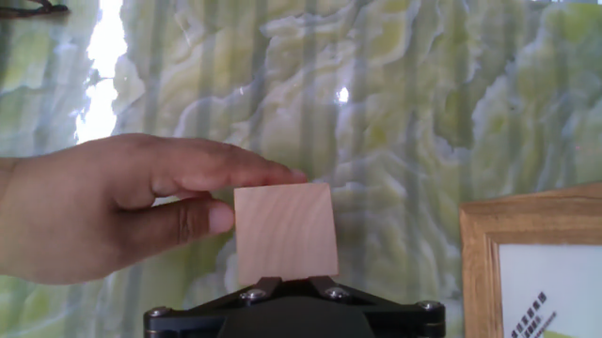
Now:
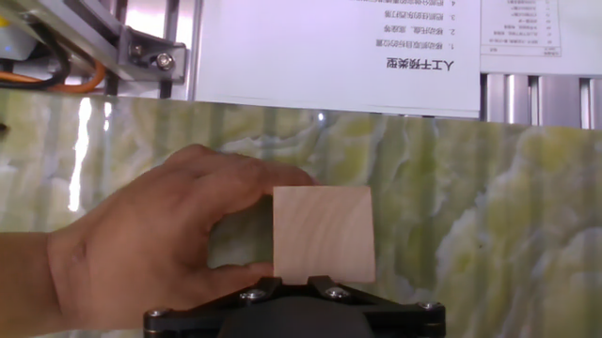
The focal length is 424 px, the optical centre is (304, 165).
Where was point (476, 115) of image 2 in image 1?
out of view
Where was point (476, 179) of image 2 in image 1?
[506, 49]
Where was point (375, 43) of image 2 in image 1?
out of view
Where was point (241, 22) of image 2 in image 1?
out of view
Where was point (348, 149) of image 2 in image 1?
[385, 25]
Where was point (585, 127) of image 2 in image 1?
[600, 2]
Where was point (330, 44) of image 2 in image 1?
out of view
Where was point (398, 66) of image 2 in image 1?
out of view
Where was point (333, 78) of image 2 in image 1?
out of view
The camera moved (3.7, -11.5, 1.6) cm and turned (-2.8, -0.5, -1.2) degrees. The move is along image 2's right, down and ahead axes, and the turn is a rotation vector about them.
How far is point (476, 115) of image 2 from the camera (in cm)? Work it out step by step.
Same point in image 1: out of view, so can't triangulate
Estimated depth ~ 32.1 cm
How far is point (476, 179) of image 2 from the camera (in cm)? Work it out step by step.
Same point in image 1: (506, 49)
Lens distortion: small
Corrected for the turn = (506, 49) rotated by (2.8, 0.5, 1.2) degrees = (516, 30)
Shift in y = 30 - 179 = -149 px
Pixels from centre = 30 - 165 = -135 px
Depth = (focal length * move down - pixels from centre * move ahead) / shift = (424 * (-11.5) - (-135) * 1.6) / (-149) = (-4876 - (-216)) / (-149) = -4660 / (-149) = 31.3 cm
